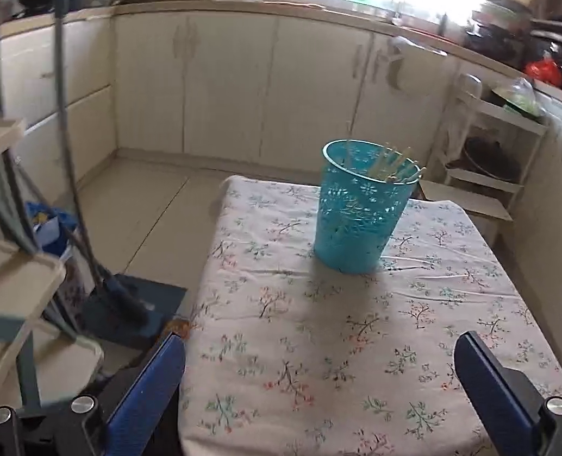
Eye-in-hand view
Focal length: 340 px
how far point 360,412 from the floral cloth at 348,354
distance from point 360,412 to the floral cloth at 348,354 is roughly 76 millimetres

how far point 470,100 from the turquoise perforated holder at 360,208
Going straight from point 470,100 to the turquoise perforated holder at 360,208 covers 948 millimetres.

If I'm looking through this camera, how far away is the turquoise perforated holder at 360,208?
Measured from the camera, the turquoise perforated holder at 360,208 is 404 millimetres away.

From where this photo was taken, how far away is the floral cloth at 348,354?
By my estimate, the floral cloth at 348,354 is 361 millimetres from the camera.

